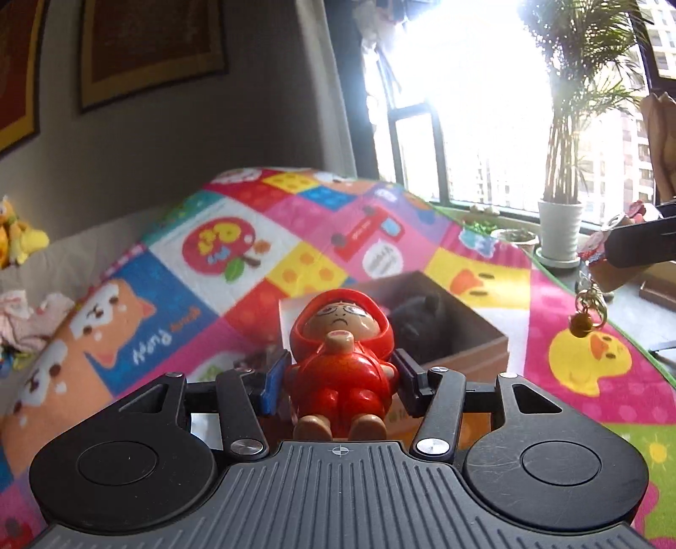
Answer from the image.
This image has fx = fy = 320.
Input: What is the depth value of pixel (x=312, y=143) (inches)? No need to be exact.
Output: Around 32 inches.
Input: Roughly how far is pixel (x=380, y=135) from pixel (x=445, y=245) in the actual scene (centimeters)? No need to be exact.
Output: Around 310 centimeters.
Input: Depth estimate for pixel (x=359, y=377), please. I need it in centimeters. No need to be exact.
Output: Around 11 centimeters.
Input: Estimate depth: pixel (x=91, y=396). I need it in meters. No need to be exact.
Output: Around 0.28 meters.
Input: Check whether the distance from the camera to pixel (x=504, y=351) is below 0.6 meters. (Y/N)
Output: Y.
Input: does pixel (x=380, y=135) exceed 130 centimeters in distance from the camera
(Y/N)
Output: Y.
